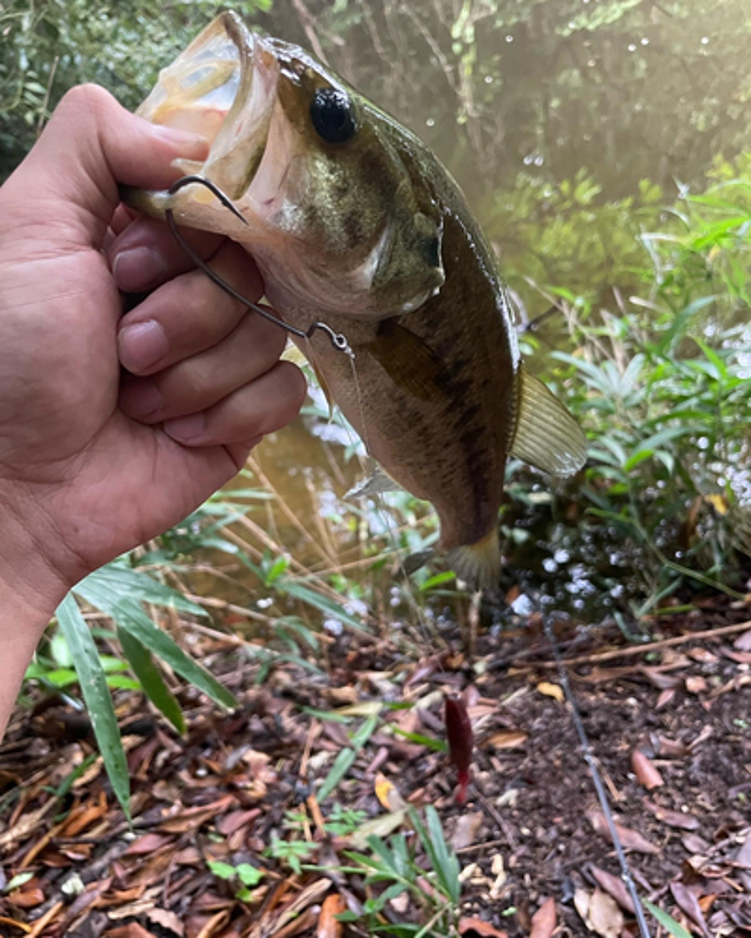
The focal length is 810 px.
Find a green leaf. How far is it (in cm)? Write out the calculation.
Position in the image: (96, 696)
Edge pixels: (68, 593), (128, 820)
Apparent size = sqrt((128 - 68)^2 + (820 - 593)^2) = 235 px
Physical size: about 11.8 cm
Distance from the camera = focal length * physical size / apparent size = 810 * 11.8 / 235 = 40.7 cm
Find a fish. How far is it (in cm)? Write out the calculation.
Position in the image: (370, 276)
Edge pixels: (207, 29), (500, 569)
Apparent size = sqrt((500 - 207)^2 + (569 - 29)^2) = 614 px
Physical size: about 20.4 cm
Distance from the camera = focal length * physical size / apparent size = 810 * 20.4 / 614 = 26.9 cm
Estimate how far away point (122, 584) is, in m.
0.454
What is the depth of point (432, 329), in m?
0.298
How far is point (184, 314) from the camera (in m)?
0.265
